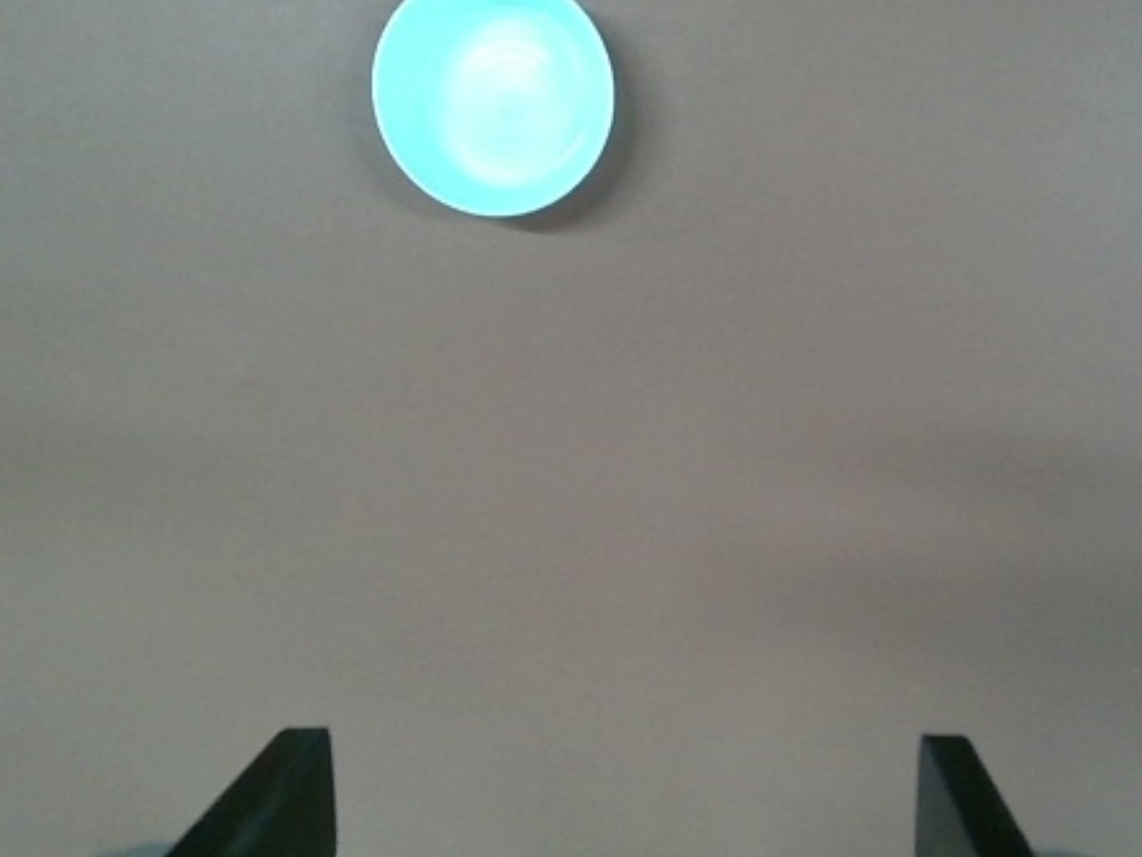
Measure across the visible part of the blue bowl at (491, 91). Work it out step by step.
Actual size: about 12.1 cm
Edge pixels: (370, 91), (614, 91)
Size in the image = 614 - 370 = 244 px
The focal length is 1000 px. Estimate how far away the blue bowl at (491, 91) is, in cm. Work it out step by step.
Depth = focal length * actual size / size in the image = 1000 * 12.1 / 244 = 49.6 cm
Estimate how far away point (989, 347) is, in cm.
54.9
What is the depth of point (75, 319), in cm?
55.5
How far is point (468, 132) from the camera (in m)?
0.531
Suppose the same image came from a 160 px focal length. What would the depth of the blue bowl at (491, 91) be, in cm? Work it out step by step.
Depth = focal length * actual size / size in the image = 160 * 12.1 / 244 = 7.9 cm
